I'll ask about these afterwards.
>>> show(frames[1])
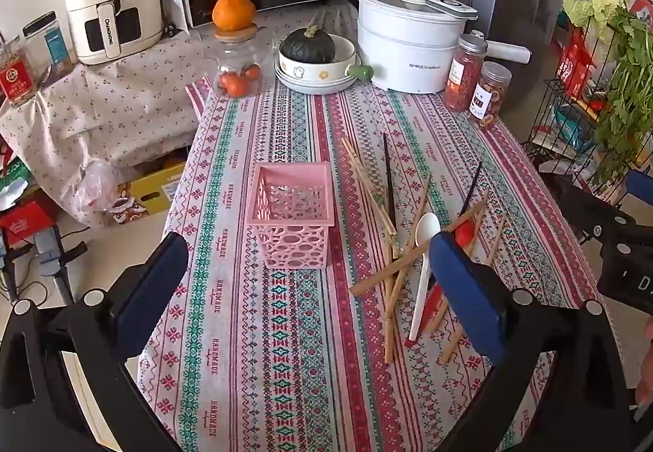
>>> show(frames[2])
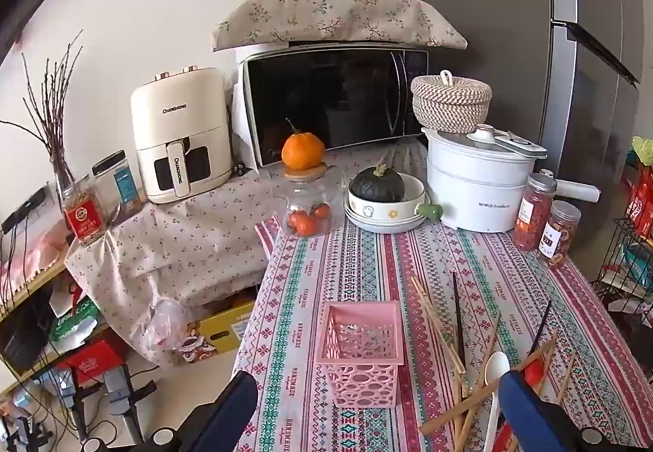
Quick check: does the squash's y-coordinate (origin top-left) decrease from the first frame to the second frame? no
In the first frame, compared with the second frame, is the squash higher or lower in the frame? higher
